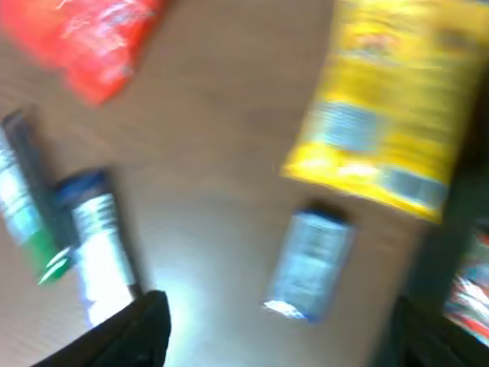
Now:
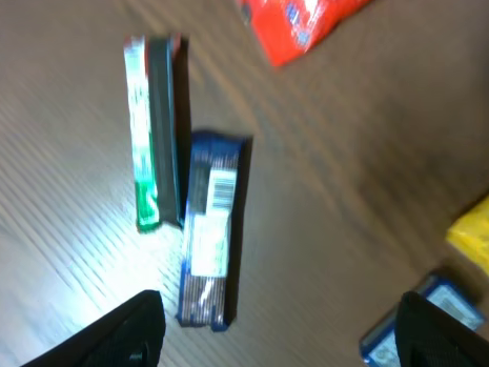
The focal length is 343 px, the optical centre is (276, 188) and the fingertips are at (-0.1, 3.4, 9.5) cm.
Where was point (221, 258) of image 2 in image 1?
[124, 267]
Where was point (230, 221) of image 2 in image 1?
[120, 233]
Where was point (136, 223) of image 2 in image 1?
[39, 280]
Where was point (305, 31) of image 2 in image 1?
[113, 66]
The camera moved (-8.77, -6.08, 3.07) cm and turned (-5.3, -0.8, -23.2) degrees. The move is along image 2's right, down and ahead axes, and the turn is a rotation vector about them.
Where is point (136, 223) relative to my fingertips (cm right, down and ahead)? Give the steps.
Match in image 1: (39, 280)
Lens distortion: small
Corrected for the turn = (39, 280) rotated by (5.3, 0.8, 23.2) degrees = (37, 150)
Shift in x = 37 - 136 = -99 px
Pixels from centre = 37 - 276 = -239 px
Depth = (focal length × move right - pixels from centre × move ahead) / shift = (343 × (-8.77) - (-239) × 3.07) / (-99) = (-3008.11 - (-733.73)) / (-99) = -2274.38 / (-99) = 23.0 cm
Right of the camera = (x - centre x) × depth / focal length = (136 - 276) × 23.0 / 343 = -9.4 cm
Down from the camera = (y - centre y) × depth / focal length = (223 - 188) × 23.0 / 343 = 2.3 cm
Offset = (right, down, depth) - fingertips = (-9.4, 2.3, 23.0) - (-0.1, 3.4, 9.5) = (-9.3, -1.1, 13.5) cm
Is that point where the fingertips would close? no
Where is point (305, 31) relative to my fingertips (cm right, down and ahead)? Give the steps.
Match in image 1: (113, 66)
Lens distortion: small
Corrected for the turn = (113, 66) rotated by (5.3, 0.8, 23.2) degrees = (181, -26)
Shift in x = 181 - 305 = -124 px
Pixels from centre = 181 - 276 = -95 px
Depth = (focal length × move right - pixels from centre × move ahead) / shift = (343 × (-8.77) - (-95) × 3.07) / (-124) = (-3008.11 - (-291.65)) / (-124) = -2716.46 / (-124) = 21.9 cm
Right of the camera = (x - centre x) × depth / focal length = (305 - 276) × 21.9 / 343 = 1.9 cm
Down from the camera = (y - centre y) × depth / focal length = (31 - 188) × 21.9 / 343 = -10.0 cm
Offset = (right, down, depth) - fingertips = (1.9, -10.0, 21.9) - (-0.1, 3.4, 9.5) = (2.0, -13.4, 12.4) cm
Is that point where the fingertips would close? no
